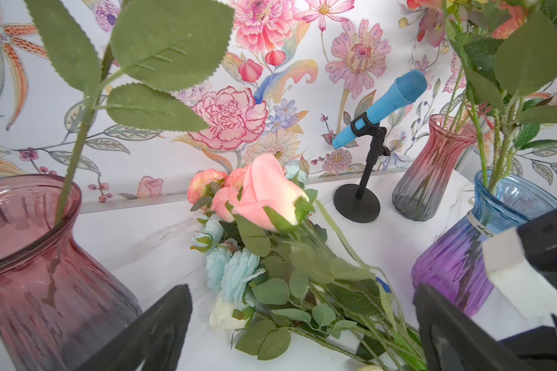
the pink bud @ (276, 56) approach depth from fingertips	41.4 centimeters
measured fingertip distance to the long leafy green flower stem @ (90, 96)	15.3 centimeters
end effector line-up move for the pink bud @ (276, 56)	left by 5.2 centimeters / up by 6.7 centimeters
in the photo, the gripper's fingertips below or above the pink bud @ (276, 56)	below
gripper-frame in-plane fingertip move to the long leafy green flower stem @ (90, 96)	left by 12.1 centimeters / up by 6.3 centimeters
